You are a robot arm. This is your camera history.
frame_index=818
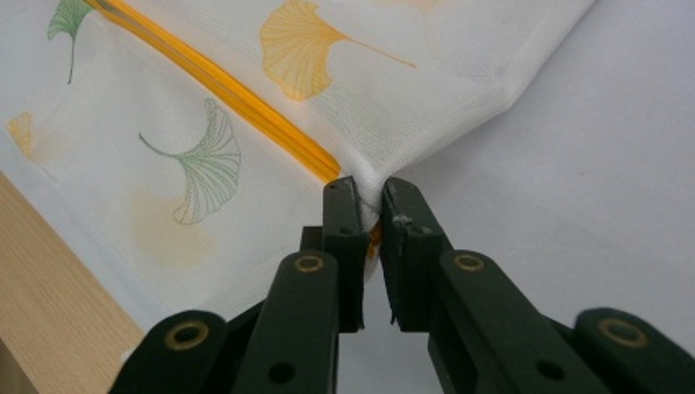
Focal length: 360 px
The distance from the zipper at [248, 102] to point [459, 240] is 0.108 meters.
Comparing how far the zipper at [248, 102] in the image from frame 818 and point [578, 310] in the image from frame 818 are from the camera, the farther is the zipper at [248, 102] in the image from frame 818.
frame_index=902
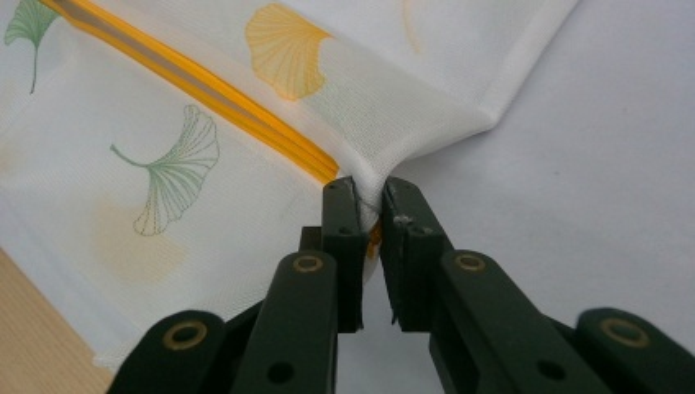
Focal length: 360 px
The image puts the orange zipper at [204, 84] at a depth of 0.162 meters.
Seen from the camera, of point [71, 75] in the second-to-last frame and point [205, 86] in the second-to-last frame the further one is point [71, 75] in the second-to-last frame.
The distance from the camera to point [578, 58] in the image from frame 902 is 0.138 meters.
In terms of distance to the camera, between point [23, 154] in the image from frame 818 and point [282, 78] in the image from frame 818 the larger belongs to point [23, 154] in the image from frame 818.
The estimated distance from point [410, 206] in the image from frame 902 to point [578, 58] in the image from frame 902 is 0.107 meters.
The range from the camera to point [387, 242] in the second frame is 0.090 meters.
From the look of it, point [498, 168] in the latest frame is 0.133 meters from the camera.
